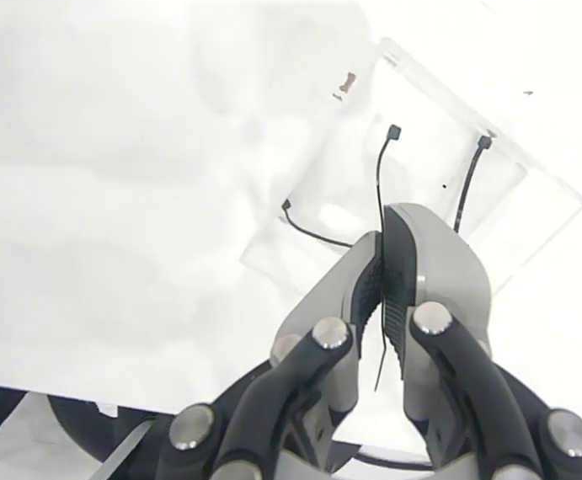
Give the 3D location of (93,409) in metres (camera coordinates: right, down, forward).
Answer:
(-0.324, 0.293, 0.765)

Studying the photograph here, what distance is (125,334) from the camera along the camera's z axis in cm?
22.7

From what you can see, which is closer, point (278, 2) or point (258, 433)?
point (258, 433)

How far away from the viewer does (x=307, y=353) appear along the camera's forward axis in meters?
0.084

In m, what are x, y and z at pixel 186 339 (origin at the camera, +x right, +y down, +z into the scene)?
(-0.052, 0.054, 0.223)

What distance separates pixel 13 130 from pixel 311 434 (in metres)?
0.176

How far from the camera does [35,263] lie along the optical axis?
0.699ft

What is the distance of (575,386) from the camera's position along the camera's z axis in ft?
0.652

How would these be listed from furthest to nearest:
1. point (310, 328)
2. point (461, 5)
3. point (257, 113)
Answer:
point (257, 113), point (461, 5), point (310, 328)

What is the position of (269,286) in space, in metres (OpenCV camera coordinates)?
(-0.008, 0.023, 0.199)

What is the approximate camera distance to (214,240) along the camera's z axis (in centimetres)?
19.2

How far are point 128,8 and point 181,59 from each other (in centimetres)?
2.3

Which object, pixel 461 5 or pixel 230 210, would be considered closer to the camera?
pixel 461 5

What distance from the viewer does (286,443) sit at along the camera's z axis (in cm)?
7.2

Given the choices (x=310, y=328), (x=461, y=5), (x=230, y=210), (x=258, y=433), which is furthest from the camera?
(x=230, y=210)

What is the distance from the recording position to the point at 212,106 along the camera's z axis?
0.164 meters

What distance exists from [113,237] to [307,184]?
0.314 feet

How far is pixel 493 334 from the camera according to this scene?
191 millimetres

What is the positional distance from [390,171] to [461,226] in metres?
0.044

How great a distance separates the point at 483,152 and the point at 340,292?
0.102m

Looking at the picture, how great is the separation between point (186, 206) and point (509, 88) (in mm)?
152

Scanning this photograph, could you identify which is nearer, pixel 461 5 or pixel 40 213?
pixel 461 5

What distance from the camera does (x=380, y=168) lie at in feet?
0.532
